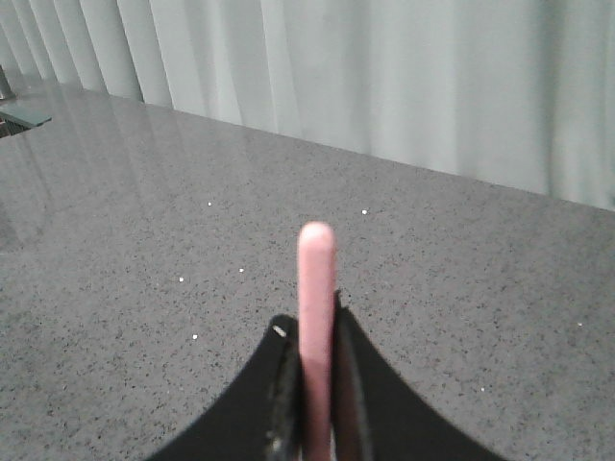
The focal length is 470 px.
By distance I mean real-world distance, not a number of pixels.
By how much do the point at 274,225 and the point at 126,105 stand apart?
648mm

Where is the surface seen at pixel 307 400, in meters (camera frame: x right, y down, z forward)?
(0.001, 0.038, 0.100)

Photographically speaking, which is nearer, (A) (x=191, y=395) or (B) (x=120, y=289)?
(A) (x=191, y=395)

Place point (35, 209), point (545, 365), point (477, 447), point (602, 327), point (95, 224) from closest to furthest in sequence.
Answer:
point (477, 447) < point (545, 365) < point (602, 327) < point (95, 224) < point (35, 209)

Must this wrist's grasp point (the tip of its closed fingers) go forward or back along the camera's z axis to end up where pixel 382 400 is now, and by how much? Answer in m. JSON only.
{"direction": "back", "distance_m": 0.041}

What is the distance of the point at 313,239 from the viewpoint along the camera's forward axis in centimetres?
8.8

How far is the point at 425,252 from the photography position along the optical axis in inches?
19.56

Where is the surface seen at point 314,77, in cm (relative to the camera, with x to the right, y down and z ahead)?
(1.5, -21.0, 69.9)

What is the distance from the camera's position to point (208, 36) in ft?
2.710

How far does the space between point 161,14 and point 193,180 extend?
374mm

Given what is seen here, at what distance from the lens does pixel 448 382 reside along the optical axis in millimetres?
357

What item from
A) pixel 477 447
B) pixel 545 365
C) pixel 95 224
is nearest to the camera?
pixel 477 447

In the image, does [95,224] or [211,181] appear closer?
[95,224]

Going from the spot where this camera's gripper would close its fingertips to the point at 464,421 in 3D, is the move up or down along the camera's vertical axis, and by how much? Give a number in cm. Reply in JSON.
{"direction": "down", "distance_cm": 10.7}

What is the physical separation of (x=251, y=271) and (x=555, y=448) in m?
0.301

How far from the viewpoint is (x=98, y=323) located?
447 mm

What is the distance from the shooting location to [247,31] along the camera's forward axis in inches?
29.34

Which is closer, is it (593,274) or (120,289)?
(593,274)

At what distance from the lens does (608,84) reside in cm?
47.4

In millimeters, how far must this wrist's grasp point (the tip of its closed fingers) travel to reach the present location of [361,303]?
328

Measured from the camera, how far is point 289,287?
0.465m

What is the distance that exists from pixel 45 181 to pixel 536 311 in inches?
27.33

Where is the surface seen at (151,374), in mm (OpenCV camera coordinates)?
(-125, 126, 389)

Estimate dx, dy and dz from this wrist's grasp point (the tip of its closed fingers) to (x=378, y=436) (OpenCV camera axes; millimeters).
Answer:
(7, -2, -50)

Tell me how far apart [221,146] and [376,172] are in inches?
10.95

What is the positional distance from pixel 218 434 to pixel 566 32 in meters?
0.551

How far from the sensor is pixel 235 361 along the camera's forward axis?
39.1cm
